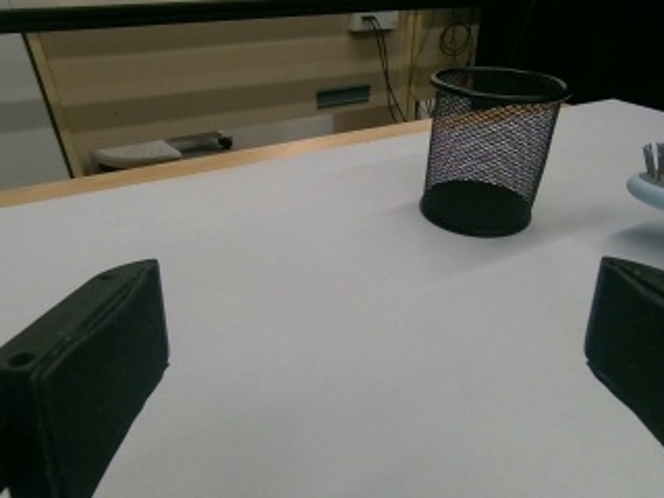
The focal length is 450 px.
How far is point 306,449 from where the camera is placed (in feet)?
0.58

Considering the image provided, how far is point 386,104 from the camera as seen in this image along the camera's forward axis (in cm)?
167.9

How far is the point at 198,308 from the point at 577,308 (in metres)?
0.21

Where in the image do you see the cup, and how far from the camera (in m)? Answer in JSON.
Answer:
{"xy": [492, 146], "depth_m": 0.283}

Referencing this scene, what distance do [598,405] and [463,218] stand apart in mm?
151

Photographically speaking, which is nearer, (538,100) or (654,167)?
(538,100)

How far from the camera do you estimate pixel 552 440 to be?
0.595 feet

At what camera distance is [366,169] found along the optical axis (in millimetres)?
420

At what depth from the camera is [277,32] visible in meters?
1.36

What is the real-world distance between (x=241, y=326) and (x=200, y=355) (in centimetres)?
2.7

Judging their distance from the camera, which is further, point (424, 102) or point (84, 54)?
point (424, 102)

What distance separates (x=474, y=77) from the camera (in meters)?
0.33

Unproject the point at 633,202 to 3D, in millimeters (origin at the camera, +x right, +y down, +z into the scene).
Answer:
(245, -38, 366)

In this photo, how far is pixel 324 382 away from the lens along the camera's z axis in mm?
207

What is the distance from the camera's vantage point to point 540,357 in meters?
0.22

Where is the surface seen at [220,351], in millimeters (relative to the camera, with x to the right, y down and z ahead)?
(-55, 51, 222)

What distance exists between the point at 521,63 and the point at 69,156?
1385 millimetres

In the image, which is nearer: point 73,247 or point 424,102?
point 73,247
